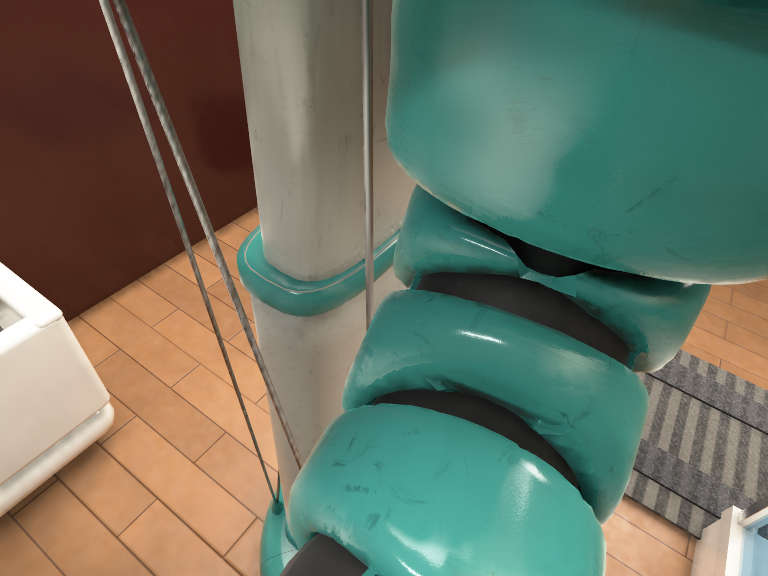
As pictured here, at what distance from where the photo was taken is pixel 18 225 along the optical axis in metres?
1.35

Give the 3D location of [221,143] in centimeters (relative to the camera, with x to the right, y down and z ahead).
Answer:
(-63.7, -56.6, 184.4)

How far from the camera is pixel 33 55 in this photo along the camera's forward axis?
1198 millimetres

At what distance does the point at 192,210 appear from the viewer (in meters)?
1.88

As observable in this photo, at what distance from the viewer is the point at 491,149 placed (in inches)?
4.57

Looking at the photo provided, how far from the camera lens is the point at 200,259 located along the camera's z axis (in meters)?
1.93

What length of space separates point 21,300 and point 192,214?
941 millimetres

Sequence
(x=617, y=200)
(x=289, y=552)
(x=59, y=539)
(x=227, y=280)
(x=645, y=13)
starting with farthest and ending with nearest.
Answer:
(x=59, y=539) > (x=289, y=552) > (x=227, y=280) > (x=617, y=200) > (x=645, y=13)

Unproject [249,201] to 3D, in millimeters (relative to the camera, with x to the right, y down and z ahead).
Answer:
(-610, -393, 2136)

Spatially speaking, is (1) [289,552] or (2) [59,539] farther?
(2) [59,539]

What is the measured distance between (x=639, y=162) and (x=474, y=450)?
0.09m

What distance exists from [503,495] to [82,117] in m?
1.63

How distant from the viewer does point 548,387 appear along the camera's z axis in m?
0.15

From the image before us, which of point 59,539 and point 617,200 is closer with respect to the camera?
point 617,200

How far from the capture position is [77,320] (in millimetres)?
1656

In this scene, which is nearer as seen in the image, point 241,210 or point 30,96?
point 30,96

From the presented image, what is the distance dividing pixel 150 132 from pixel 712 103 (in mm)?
381

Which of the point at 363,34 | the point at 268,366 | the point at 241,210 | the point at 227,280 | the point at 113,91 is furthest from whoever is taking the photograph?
the point at 241,210

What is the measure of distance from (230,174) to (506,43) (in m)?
2.02

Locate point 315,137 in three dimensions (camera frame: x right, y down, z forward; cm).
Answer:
(-5.1, -11.2, 34.9)

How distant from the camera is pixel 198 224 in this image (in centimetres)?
193.9

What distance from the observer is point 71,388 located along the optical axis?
1112 mm

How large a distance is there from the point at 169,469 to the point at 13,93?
1.07 metres
